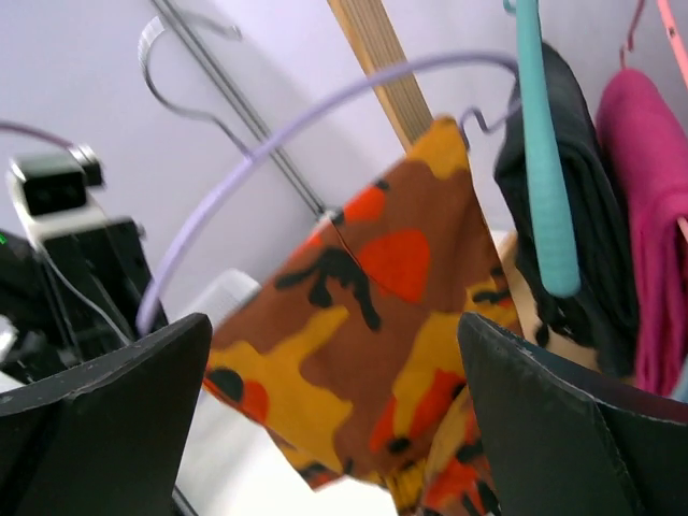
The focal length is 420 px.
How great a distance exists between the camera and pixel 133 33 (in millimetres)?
817

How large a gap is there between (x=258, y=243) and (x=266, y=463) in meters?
0.56

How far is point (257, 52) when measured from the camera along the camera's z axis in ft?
2.74

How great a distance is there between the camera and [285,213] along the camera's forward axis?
114.4 cm

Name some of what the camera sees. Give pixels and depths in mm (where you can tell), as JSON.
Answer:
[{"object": "trousers", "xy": [375, 321], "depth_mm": 337}, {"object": "hanger", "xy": [259, 158]}]

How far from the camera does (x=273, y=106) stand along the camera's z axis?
0.95 meters

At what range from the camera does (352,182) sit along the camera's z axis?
1.01 meters

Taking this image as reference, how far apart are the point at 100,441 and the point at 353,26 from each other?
37.9 cm

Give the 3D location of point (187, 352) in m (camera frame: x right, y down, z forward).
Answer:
(-0.047, 0.027, 0.127)

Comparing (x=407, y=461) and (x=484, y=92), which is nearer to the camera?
(x=407, y=461)

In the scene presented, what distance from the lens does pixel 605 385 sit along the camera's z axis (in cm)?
8.2

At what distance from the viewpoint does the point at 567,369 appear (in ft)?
0.30

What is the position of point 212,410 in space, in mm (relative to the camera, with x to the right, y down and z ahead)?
(-271, 306, 864)

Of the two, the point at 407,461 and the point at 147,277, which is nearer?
the point at 147,277

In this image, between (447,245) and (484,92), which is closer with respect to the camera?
(447,245)

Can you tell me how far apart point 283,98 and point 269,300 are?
2.344 feet

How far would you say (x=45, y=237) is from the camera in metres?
0.31

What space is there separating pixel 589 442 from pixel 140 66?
3.230 ft
